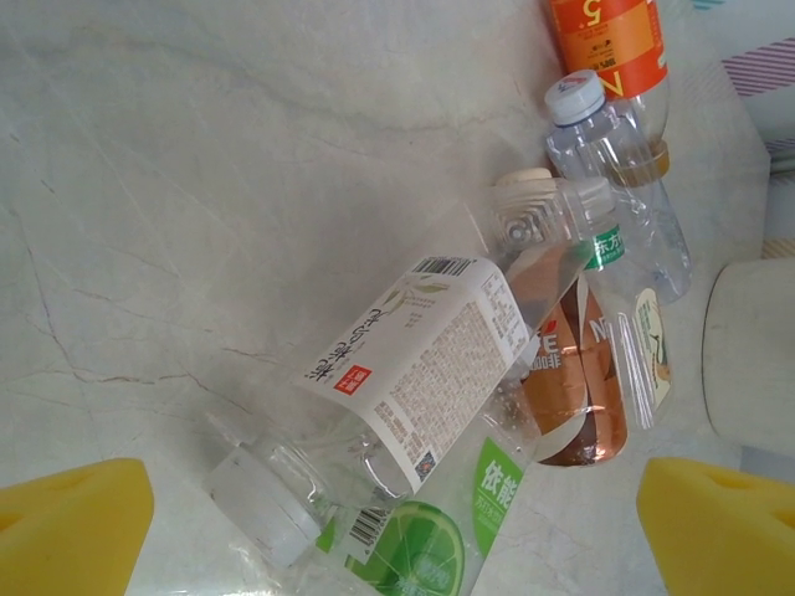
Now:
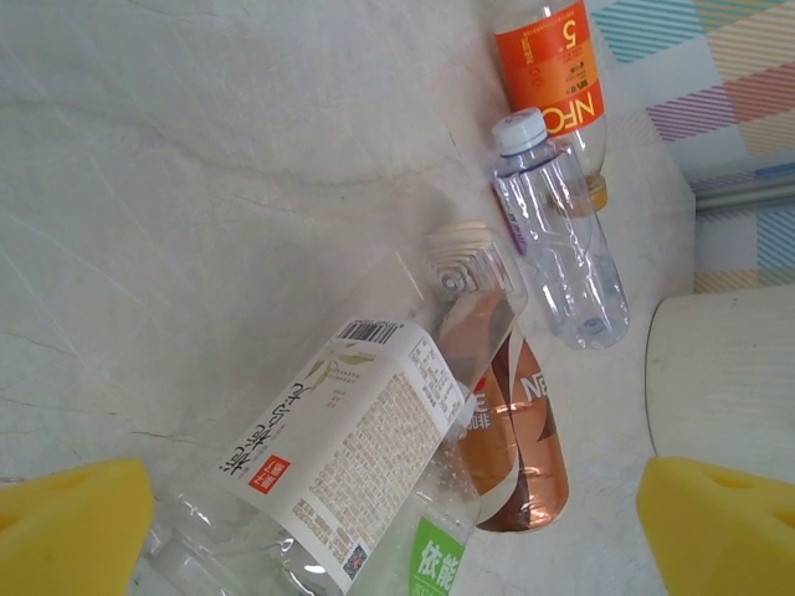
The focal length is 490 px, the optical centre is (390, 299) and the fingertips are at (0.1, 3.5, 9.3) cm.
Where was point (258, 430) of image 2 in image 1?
[340, 346]
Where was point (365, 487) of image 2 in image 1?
[438, 400]
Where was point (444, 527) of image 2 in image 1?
[506, 450]
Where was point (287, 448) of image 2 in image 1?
[368, 359]
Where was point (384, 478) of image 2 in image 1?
[454, 395]
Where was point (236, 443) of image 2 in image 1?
[319, 357]
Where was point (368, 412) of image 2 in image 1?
[443, 333]
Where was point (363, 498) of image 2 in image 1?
[435, 410]
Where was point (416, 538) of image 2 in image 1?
[481, 455]
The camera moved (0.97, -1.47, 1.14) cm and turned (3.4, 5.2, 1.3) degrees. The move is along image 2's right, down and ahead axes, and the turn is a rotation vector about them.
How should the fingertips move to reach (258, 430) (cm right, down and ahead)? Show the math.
Match in image 1: (340, 346)
Lens distortion: small
Corrected for the turn = (340, 346) rotated by (-3.4, -5.2, -1.3) degrees = (295, 378)
Parallax in y = 378 - 430 = -52 px
Pixels from centre = 378 - 299 = 79 px
Depth = (focal length · move down - pixels from centre · move ahead) / parallax = (490 · (-1.47) - 79 · 1.14) / (-52) = (-720.3 - 90.06) / (-52) = -810.36 / (-52) = 15.6 cm
Right of the camera = (x - centre x) · depth / focal length = (258 - 390) · 15.6 / 490 = -4.2 cm
Down from the camera = (y - centre y) · depth / focal length = (430 - 299) · 15.6 / 490 = 4.2 cm
From the fingertips = (right, down, depth) - fingertips = (-4.2, 4.2, 15.6) - (0.1, 3.5, 9.3) = (-4.3, 0.7, 6.3) cm
Between the fingers? no
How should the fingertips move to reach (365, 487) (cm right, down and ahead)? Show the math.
Match in image 1: (438, 400)
Lens distortion: small
Corrected for the turn = (438, 400) rotated by (-3.4, -5.2, -1.3) degrees = (396, 430)
Parallax in y = 430 - 487 = -57 px
Pixels from centre = 430 - 299 = 131 px
Depth = (focal length · move down - pixels from centre · move ahead) / parallax = (490 · (-1.47) - 131 · 1.14) / (-57) = (-720.3 - 149.34) / (-57) = -869.64 / (-57) = 15.3 cm
Right of the camera = (x - centre x) · depth / focal length = (365 - 390) · 15.3 / 490 = -0.8 cm
Down from the camera = (y - centre y) · depth / focal length = (487 - 299) · 15.3 / 490 = 5.9 cm
From the fingertips = (right, down, depth) - fingertips = (-0.8, 5.9, 15.3) - (0.1, 3.5, 9.3) = (-0.9, 2.4, 6.0) cm
Between the fingers? no
